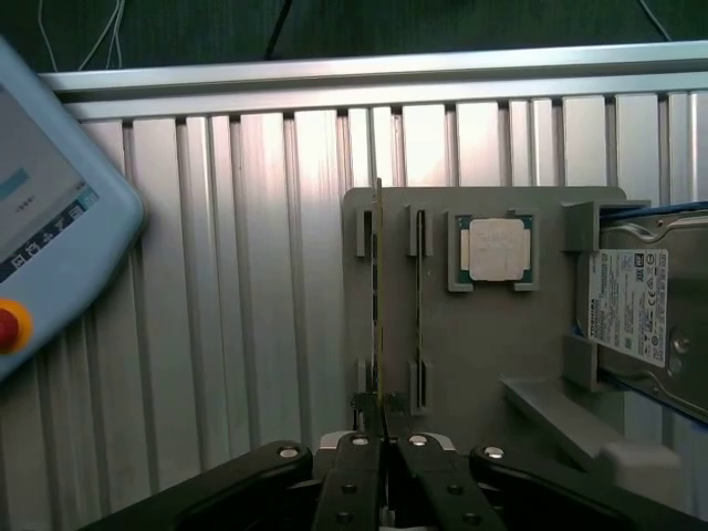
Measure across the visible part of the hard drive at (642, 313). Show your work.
Real size ~ 10.4 cm
Opposite edges: (642, 209), (642, 393)
Size in pixels = 393 - 209 = 184 px
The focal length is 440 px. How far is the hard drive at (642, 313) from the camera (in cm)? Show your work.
Distance from the camera = focal length * real size / size in pixels = 440 * 10.4 / 184 = 24.9 cm
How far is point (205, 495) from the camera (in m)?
0.082
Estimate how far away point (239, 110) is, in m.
0.321
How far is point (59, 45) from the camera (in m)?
1.166
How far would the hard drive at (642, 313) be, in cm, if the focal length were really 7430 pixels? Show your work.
Distance from the camera = focal length * real size / size in pixels = 7430 * 10.4 / 184 = 420.0 cm
